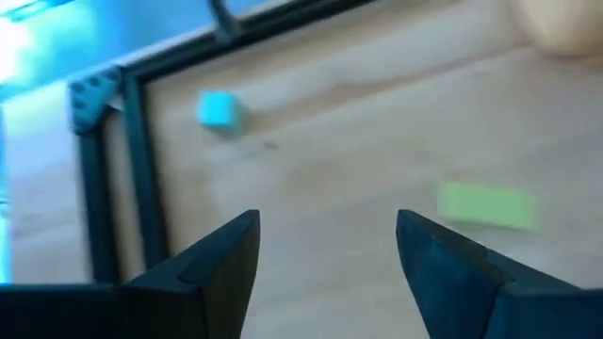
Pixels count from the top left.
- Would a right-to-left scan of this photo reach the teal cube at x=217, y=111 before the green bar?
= no
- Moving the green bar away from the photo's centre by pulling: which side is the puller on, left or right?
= right
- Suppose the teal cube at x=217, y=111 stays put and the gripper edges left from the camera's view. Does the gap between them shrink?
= yes
